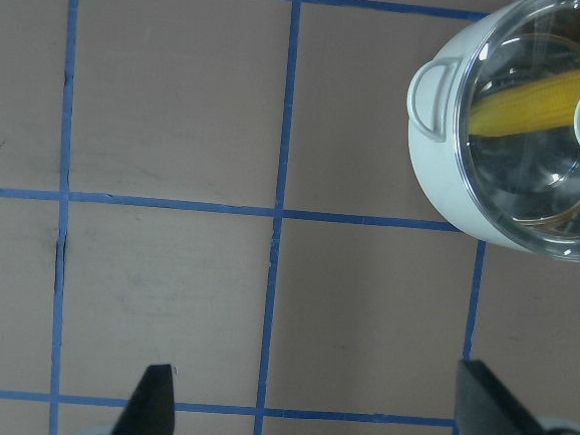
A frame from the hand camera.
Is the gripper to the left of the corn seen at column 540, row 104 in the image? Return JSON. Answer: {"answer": true}
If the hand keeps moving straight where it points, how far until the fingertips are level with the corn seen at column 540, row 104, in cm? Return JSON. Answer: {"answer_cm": 29.1}
